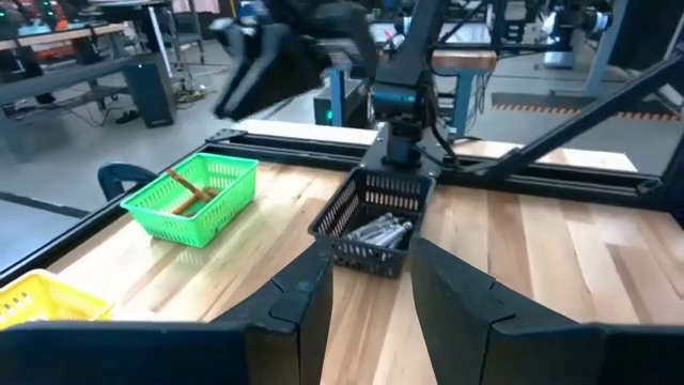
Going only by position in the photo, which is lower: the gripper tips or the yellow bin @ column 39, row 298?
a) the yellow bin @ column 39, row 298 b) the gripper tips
a
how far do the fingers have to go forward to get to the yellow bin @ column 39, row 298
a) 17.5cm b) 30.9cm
a
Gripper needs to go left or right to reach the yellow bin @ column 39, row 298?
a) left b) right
a
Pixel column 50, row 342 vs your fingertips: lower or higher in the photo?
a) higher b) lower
b
